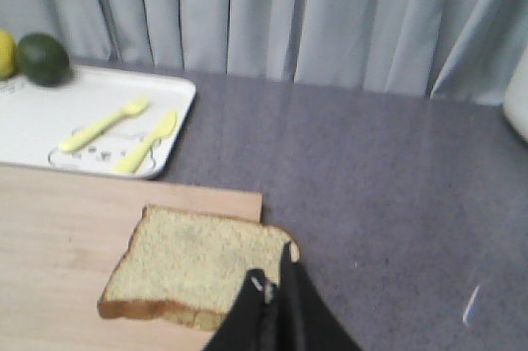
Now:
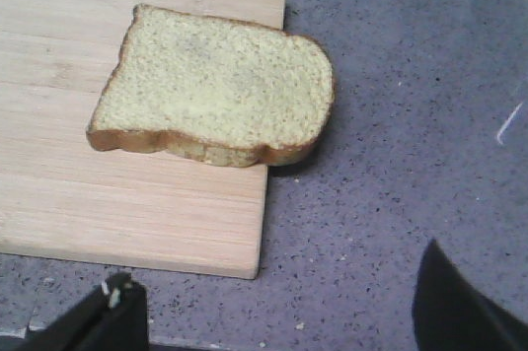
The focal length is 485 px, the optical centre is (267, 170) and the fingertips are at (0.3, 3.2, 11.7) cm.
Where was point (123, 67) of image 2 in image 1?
[132, 251]
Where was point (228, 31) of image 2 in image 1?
[217, 223]
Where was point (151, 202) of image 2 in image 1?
out of view
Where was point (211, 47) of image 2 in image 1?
[203, 236]
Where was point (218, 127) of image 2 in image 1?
[207, 297]
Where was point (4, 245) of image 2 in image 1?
out of view
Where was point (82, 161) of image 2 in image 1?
[90, 327]
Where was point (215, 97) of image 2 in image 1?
[205, 273]
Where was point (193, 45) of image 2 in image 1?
[189, 234]
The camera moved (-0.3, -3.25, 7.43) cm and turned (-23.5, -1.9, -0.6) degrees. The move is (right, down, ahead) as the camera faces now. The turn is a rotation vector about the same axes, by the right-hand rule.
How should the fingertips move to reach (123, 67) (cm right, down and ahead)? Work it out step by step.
Same point in image 1: (132, 251)
Lens distortion: small
Corrected for the turn = (132, 251) rotated by (23.5, 1.9, 0.6) degrees = (147, 48)
Shift in x = 147 - 123 = 24 px
Pixels from centre = 147 - 267 = -120 px
Depth = (focal length * move right - pixels from centre * move ahead) / shift = (485 * (-0.3) - (-120) * 7.43) / 24 = (-145.5 - (-891.6)) / 24 = 746.1 / 24 = 31.1 cm
Right of the camera = (x - centre x) * depth / focal length = (123 - 267) * 31.1 / 485 = -9.2 cm
Down from the camera = (y - centre y) * depth / focal length = (67 - 170) * 31.1 / 485 = -6.6 cm
Offset = (right, down, depth) - fingertips = (-9.2, -6.6, 31.1) - (0.3, 3.2, 11.7) = (-9.5, -9.8, 19.4) cm
Is that point where the fingertips would close? no
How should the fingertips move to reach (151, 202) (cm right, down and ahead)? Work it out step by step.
Same point in image 1: out of view, so can't triangulate
Depth by eye: about 27.8 cm
Right of the camera = (x - centre x) * depth / focal length = (151 - 267) * 27.8 / 485 = -6.6 cm
Down from the camera = (y - centre y) * depth / focal length = (202 - 170) * 27.8 / 485 = 1.8 cm
Offset = (right, down, depth) - fingertips = (-6.6, 1.8, 27.8) - (0.3, 3.2, 11.7) = (-6.9, -1.4, 16.1) cm
Is that point where the fingertips would close? no
